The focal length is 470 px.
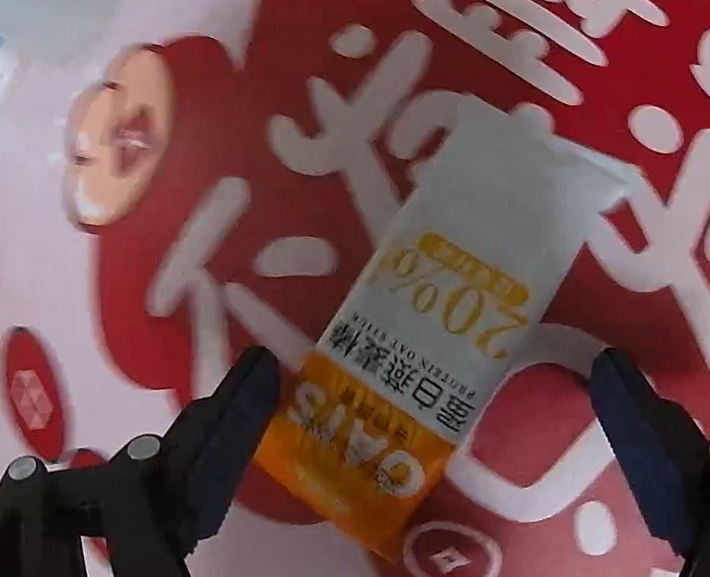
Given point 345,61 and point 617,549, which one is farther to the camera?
point 345,61

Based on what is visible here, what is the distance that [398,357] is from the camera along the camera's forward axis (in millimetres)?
107

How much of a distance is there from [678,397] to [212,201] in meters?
0.157

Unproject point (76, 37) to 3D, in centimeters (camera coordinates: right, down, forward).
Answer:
(-14.6, -11.6, 18.0)

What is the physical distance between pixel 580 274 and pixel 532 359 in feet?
0.089

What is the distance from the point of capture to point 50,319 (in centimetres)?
17.2

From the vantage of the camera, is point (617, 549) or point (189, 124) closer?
point (617, 549)

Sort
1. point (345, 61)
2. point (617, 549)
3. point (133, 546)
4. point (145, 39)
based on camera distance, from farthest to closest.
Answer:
point (145, 39), point (345, 61), point (617, 549), point (133, 546)

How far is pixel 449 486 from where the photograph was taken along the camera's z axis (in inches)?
4.91

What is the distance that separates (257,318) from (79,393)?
0.093 metres

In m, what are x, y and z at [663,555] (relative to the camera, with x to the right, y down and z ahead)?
(0.089, 0.087, 0.105)

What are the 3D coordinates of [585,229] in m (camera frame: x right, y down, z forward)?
(0.063, -0.015, 0.117)

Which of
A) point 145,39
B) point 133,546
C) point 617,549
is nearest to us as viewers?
point 133,546

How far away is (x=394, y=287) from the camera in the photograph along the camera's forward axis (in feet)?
0.368

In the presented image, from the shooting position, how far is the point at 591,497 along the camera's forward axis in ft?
0.372

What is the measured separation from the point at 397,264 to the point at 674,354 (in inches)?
3.26

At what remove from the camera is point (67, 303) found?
16.9cm

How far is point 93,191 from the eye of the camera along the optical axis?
0.169 m

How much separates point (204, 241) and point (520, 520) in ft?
0.429

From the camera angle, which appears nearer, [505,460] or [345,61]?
[505,460]

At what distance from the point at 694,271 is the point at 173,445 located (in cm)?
13.6

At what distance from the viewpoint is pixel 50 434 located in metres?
0.170

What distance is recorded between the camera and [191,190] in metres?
0.154
